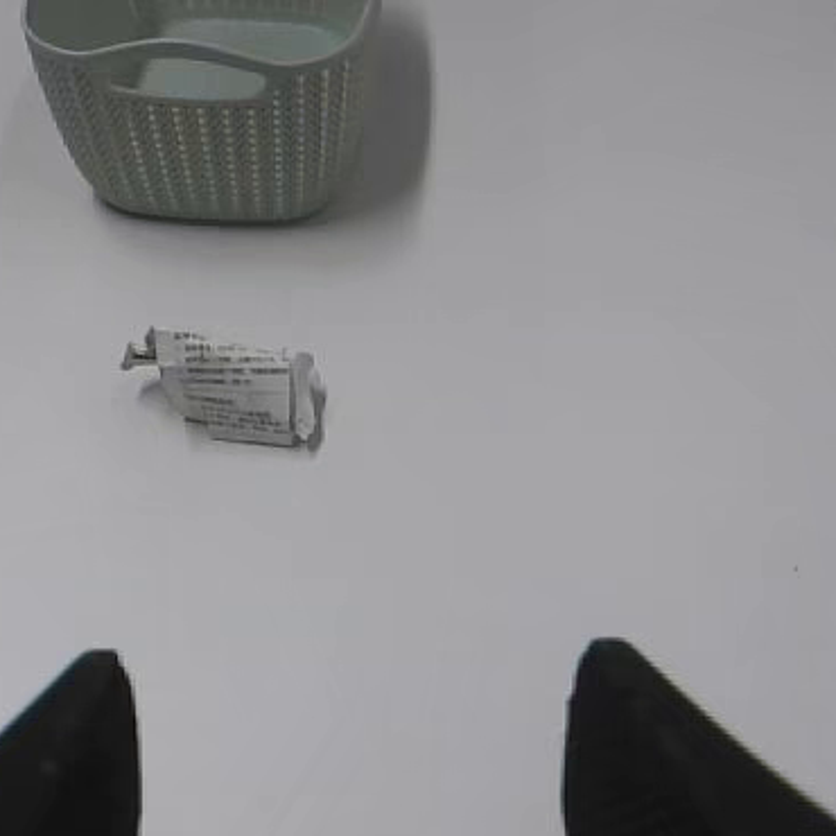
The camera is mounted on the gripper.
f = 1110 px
Input: To reach the basket at pixel x=202, y=102, how far do I go left or right, up or down, forward or back? Measure in m.
Output: left 0.057, then up 0.032, then forward 0.393
Input: fingers to the waste paper at pixel x=231, y=385 how far
Measure in m. Number only.
Output: 0.317
